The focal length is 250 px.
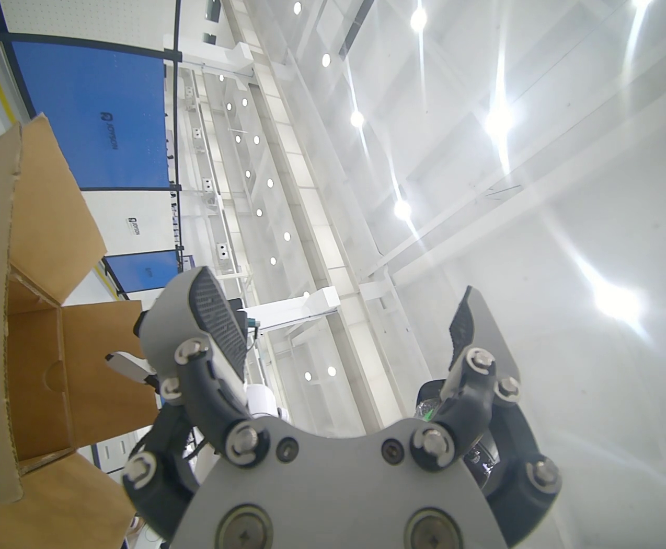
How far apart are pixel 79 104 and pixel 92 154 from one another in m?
0.480

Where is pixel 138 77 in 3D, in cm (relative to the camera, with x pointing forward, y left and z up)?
(176.8, 146.5, 148.2)

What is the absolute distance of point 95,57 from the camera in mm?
1562

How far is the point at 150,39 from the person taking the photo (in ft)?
5.257

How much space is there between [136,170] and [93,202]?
68.4cm

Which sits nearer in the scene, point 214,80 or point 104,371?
point 104,371

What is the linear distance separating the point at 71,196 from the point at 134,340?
257mm

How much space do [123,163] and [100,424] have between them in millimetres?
2853

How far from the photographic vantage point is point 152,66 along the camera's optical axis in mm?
1743

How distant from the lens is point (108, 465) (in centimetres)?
220.3

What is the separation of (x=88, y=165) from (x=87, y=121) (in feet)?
1.560

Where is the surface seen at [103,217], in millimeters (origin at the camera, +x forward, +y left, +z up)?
(2784, 2631, 659)

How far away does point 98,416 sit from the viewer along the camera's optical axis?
0.382m

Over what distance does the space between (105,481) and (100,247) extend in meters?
0.366

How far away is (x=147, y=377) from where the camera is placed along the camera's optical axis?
1.008 ft

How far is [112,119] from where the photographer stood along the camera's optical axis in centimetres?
195.6

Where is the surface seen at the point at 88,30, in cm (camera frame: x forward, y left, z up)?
(142.0, 160.2, 158.6)

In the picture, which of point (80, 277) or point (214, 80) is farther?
point (214, 80)

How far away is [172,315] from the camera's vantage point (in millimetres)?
87

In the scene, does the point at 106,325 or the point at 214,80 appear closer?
the point at 106,325

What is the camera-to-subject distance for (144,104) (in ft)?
6.374
